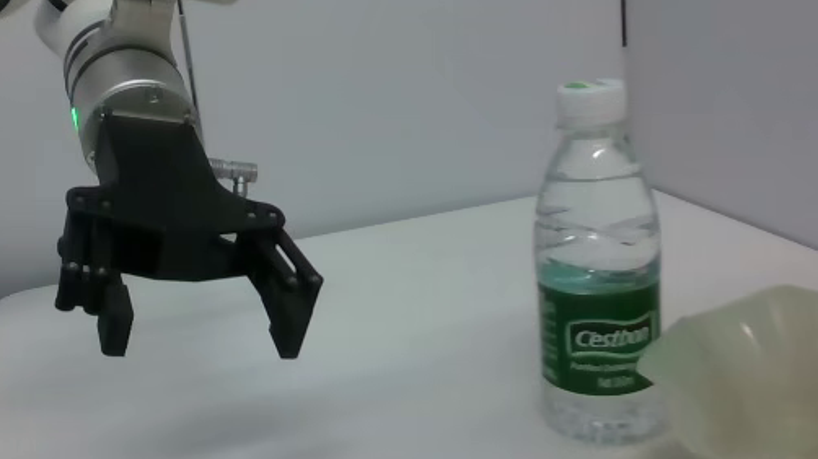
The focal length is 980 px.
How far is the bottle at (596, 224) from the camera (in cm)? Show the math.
Actual span ≈ 17.9 cm
Endpoints: (593, 84), (602, 443)
Apparent span = sqrt((602 - 593)^2 + (443 - 84)^2) = 359 px
Depth = focal length * actual span / apparent span = 980 * 17.9 / 359 = 48.9 cm
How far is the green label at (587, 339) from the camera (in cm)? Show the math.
Actual span ≈ 5.3 cm
Endpoints: (542, 340), (654, 339)
Apparent span = sqrt((654 - 542)^2 + (340 - 339)^2) = 112 px
Depth = focal length * actual span / apparent span = 980 * 5.3 / 112 = 46.4 cm
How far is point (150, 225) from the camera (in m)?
0.398
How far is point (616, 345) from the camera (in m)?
0.479
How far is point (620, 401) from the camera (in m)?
0.488
